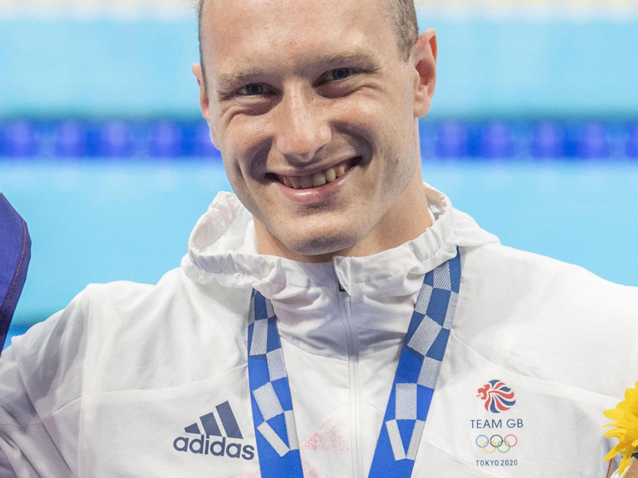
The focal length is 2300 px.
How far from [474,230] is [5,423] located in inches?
30.5

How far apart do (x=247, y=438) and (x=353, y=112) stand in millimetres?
523

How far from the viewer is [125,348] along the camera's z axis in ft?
11.3

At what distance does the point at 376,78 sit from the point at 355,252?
1.25ft

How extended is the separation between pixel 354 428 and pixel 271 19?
0.60 m

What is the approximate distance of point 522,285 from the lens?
3478mm

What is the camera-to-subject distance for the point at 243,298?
11.4 ft

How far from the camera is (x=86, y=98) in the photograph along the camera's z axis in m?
7.74

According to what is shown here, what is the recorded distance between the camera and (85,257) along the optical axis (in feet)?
24.9

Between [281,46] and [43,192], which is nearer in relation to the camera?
[281,46]

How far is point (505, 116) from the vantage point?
7.69 m

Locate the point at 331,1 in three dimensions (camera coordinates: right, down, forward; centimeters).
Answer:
(2, -32, 307)

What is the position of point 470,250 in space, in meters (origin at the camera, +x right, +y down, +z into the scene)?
(0.23, 0.02, 3.52)

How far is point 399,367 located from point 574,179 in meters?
4.21

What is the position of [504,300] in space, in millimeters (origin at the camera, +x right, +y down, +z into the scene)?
(278, 92, 3447)

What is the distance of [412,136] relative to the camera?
3.28 meters

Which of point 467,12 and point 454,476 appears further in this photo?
point 467,12

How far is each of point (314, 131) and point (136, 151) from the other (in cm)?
495

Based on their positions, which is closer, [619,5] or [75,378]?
[75,378]

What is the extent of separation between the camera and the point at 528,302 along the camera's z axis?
344 centimetres

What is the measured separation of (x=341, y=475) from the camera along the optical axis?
3.19 meters
